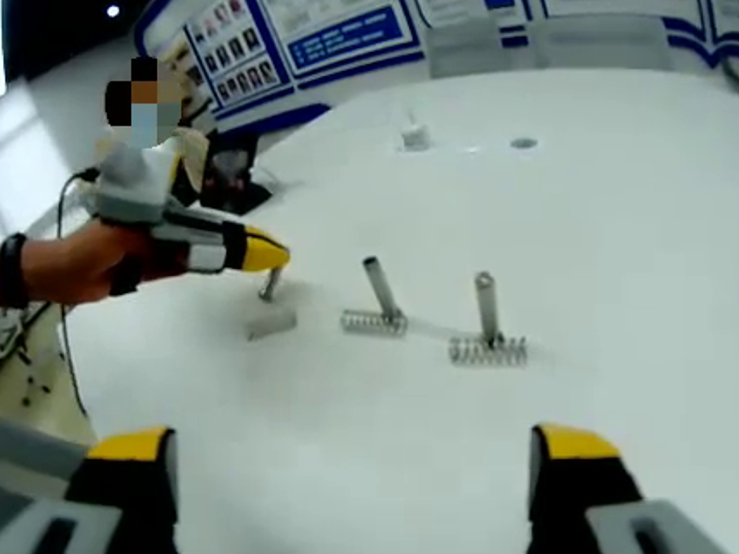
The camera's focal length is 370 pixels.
From the surface at 116,16, how far is the surface at 294,358?
Answer:
The surface at 294,358 lies at a distance from the surface at 116,16 of about 5088 mm.
Q: distance between the surface at 323,277 and the surface at 544,121?
Answer:
The vector from the surface at 323,277 to the surface at 544,121 has a length of 440 mm.
Estimate the camera's range to the surface at 294,358.
Answer:
The distance between the camera and the surface at 294,358 comes out to 284 mm.
